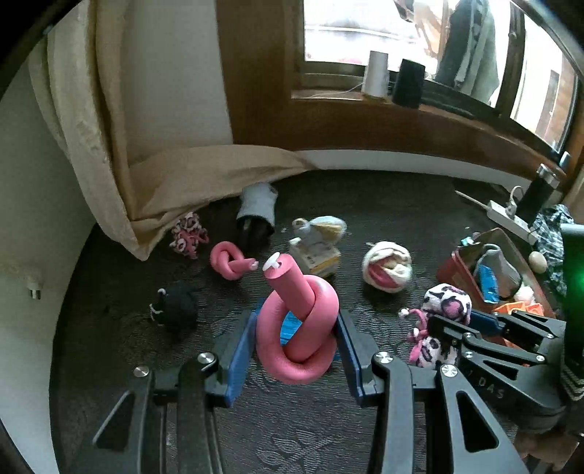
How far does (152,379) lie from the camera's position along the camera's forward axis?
62 mm

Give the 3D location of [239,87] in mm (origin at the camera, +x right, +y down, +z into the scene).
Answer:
(-93, -287, 293)

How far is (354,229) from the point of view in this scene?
1.150ft

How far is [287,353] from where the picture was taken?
0.375 feet

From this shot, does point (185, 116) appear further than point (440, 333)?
Yes

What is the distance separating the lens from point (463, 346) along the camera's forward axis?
10.9 cm

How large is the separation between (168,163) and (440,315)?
446mm

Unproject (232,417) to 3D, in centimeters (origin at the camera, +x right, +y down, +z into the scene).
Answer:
(-6.8, 17.8, 19.5)

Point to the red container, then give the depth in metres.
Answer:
(485,270), 0.217 metres

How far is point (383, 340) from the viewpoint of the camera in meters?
0.246

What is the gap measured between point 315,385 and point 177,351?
173 millimetres

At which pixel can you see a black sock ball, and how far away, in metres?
(175, 306), 0.235 metres

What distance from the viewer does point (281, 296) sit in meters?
0.107

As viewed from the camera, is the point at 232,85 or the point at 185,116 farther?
the point at 185,116

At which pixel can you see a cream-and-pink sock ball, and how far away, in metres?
(386, 264), 0.266 metres

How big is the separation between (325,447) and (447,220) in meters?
0.428

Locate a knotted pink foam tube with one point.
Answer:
[297,328]

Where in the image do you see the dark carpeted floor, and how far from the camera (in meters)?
[364,204], 0.385 meters

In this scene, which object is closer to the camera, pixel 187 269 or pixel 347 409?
pixel 347 409

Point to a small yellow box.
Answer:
(317, 255)

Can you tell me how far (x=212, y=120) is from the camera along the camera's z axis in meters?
0.335

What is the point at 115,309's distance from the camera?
0.869ft

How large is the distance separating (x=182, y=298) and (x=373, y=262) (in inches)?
9.38
